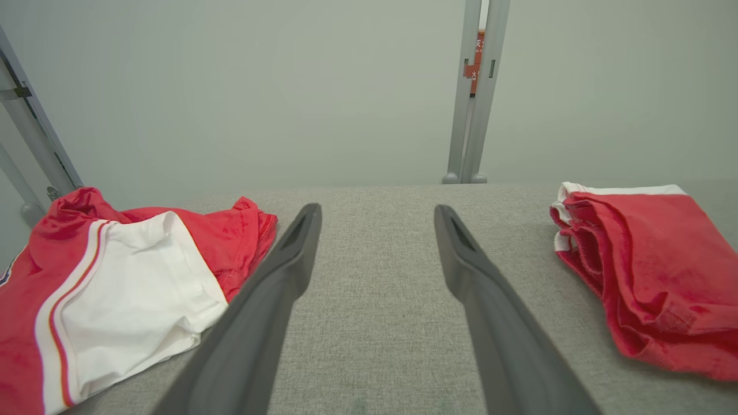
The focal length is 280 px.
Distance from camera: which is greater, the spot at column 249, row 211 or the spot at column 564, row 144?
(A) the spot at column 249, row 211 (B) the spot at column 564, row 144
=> (B) the spot at column 564, row 144
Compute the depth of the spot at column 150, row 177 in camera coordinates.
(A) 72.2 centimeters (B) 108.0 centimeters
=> (A) 72.2 centimeters
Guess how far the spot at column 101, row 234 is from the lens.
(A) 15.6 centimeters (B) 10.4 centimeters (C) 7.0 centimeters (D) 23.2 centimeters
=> (D) 23.2 centimeters
